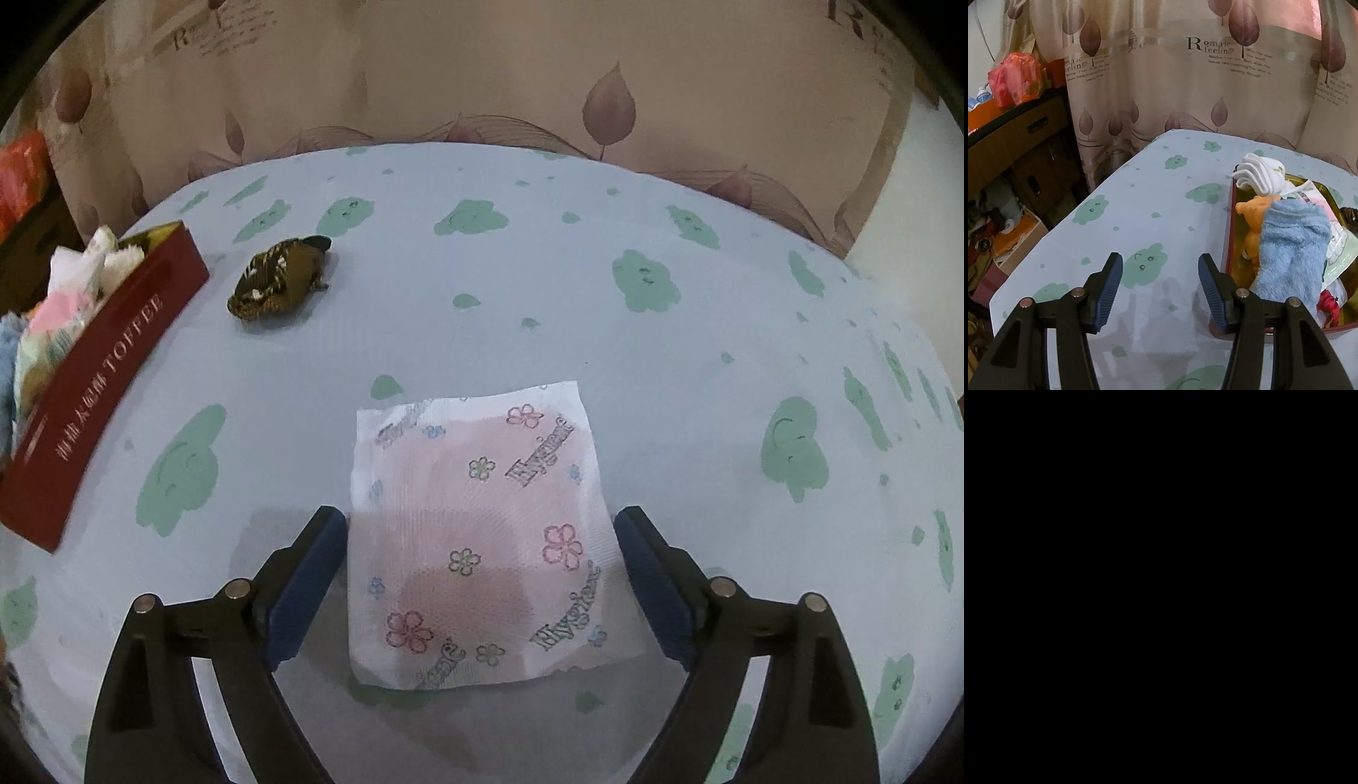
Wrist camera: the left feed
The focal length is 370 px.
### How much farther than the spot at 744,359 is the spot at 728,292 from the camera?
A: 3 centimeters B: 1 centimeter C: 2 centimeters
A

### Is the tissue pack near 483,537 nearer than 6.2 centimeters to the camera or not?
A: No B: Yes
A

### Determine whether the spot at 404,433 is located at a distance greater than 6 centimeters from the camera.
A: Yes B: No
A

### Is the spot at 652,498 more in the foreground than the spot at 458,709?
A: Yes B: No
B

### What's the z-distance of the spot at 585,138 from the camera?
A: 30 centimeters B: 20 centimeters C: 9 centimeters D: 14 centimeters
A

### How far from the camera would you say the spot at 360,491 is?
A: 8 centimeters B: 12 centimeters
B

